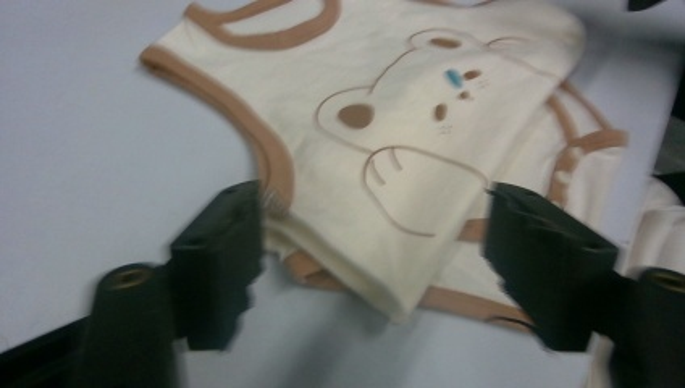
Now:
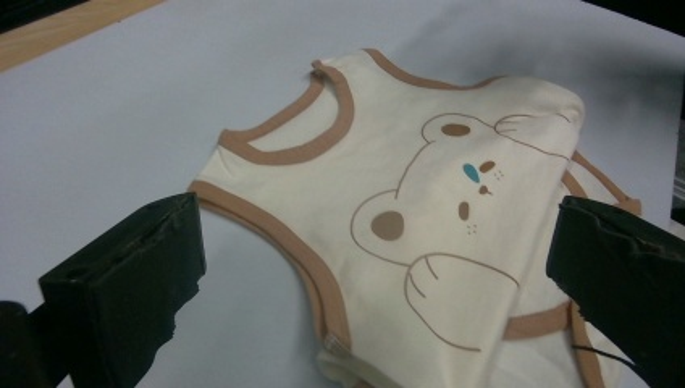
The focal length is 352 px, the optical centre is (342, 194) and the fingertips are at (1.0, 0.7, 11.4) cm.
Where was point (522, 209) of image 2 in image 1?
[502, 116]
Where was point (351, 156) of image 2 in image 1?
[328, 52]
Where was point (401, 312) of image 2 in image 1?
[355, 191]
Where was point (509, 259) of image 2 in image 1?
[481, 158]
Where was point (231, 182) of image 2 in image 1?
[193, 55]
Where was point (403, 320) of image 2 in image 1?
[355, 198]
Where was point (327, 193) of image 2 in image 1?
[296, 79]
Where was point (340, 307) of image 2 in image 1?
[288, 176]
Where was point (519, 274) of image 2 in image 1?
[489, 171]
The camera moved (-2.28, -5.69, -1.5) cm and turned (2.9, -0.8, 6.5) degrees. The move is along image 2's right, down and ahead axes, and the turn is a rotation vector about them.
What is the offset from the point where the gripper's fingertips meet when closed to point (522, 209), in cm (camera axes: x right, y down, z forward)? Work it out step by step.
In image 1: (502, 116)
Lens distortion: small
Without the rotation = (502, 116) rotated by (-2.9, 0.8, -6.5) degrees = (497, 116)
Shift in y = 116 - 209 = -93 px
Pixels from centre = 116 - 194 = -78 px
Depth = (focal length * move down - pixels from centre * move ahead) / shift = (352 * (-5.69) - (-78) * (-1.5)) / (-93) = (-2002.88 - 117) / (-93) = -2119.88 / (-93) = 22.8 cm
Right of the camera = (x - centre x) * depth / focal length = (522 - 342) * 22.8 / 352 = 11.7 cm
Down from the camera = (y - centre y) * depth / focal length = (209 - 194) * 22.8 / 352 = 1.0 cm
Offset = (right, down, depth) - fingertips = (11.7, 1.0, 22.8) - (1.0, 0.7, 11.4) = (10.7, 0.3, 11.4) cm
Between the fingers? no
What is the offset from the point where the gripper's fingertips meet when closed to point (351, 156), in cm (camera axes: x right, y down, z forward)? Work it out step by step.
In image 1: (328, 52)
Lens distortion: small
Without the rotation = (328, 52) rotated by (-2.9, 0.8, -6.5) degrees = (318, 75)
Shift in y = 75 - 156 = -81 px
Pixels from centre = 75 - 194 = -119 px
Depth = (focal length * move down - pixels from centre * move ahead) / shift = (352 * (-5.69) - (-119) * (-1.5)) / (-81) = (-2002.88 - 178.5) / (-81) = -2181.38 / (-81) = 26.9 cm
Right of the camera = (x - centre x) * depth / focal length = (351 - 342) * 26.9 / 352 = 0.7 cm
Down from the camera = (y - centre y) * depth / focal length = (156 - 194) * 26.9 / 352 = -2.9 cm
Offset = (right, down, depth) - fingertips = (0.7, -2.9, 26.9) - (1.0, 0.7, 11.4) = (-0.3, -3.6, 15.5) cm
Between the fingers? no
